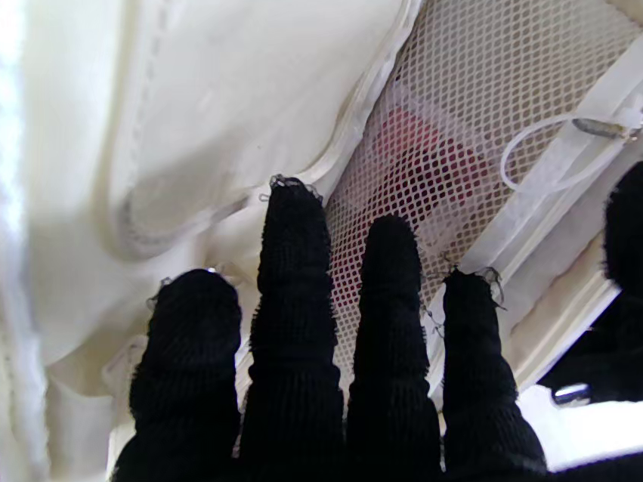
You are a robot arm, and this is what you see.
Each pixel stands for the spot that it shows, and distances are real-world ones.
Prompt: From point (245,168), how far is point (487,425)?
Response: ~100 mm.

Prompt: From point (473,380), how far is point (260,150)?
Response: ~93 mm.

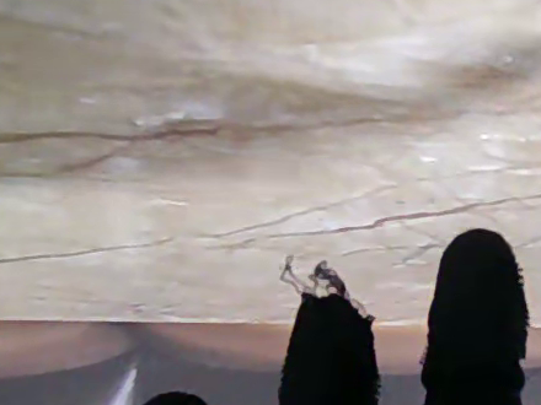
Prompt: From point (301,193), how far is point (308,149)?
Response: ~33 mm.

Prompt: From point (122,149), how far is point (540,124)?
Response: ~105 mm.

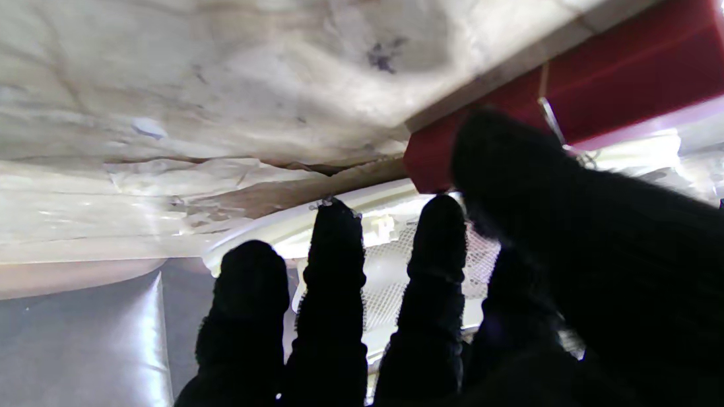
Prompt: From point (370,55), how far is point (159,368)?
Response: ~476 mm.

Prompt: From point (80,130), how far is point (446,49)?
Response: ~95 mm.

